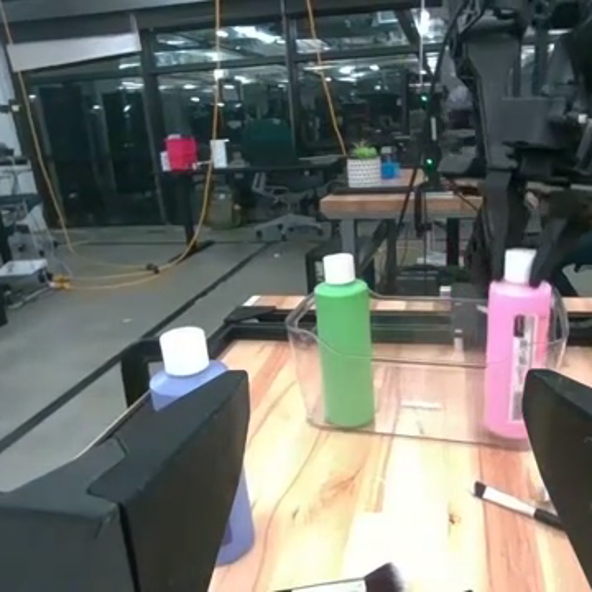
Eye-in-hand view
To find the green bottle seen at <341, 293> in the image after spotting the blue bottle seen at <188, 370>, should I look right or left? Return JSON. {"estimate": "right"}
Suppose the pink bottle seen at <520, 303> and the green bottle seen at <341, 293> swapped positions. From the camera's view, which side of the green bottle seen at <341, 293> would the pink bottle seen at <520, 303> sit on, right or left? Return JSON. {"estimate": "left"}
